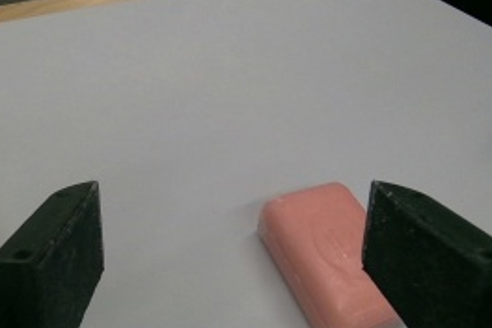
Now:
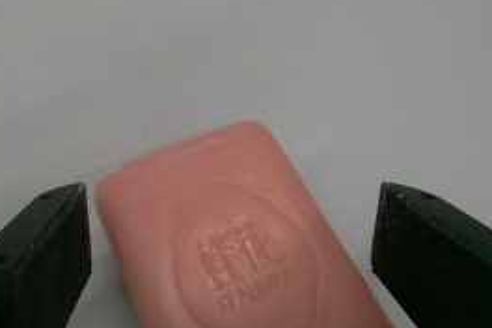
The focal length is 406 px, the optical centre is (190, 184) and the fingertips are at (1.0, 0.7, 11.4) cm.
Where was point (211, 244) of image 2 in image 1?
[328, 232]
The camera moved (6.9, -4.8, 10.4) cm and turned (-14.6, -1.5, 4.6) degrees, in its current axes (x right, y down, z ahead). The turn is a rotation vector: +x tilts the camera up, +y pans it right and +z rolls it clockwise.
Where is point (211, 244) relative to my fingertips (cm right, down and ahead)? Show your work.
Same point in image 1: (328, 232)
Lens distortion: small
Without the rotation = (328, 232) rotated by (14.6, 1.5, -4.6) degrees = (340, 116)
Parallax in x = 340 - 211 = 129 px
Pixels from centre = 340 - 190 = 150 px
Depth = (focal length * move right - pixels from centre * move ahead) / parallax = (406 * 6.9 - 150 * 10.4) / 129 = (2801.4 - 1560) / 129 = 1241.4 / 129 = 9.6 cm
Right of the camera = (x - centre x) * depth / focal length = (211 - 190) * 9.6 / 406 = 0.5 cm
Down from the camera = (y - centre y) * depth / focal length = (244 - 184) * 9.6 / 406 = 1.4 cm
From the fingertips = (right, down, depth) - fingertips = (0.5, 1.4, 9.6) - (1.0, 0.7, 11.4) = (-0.5, 0.7, -1.8) cm
Between the fingers? yes
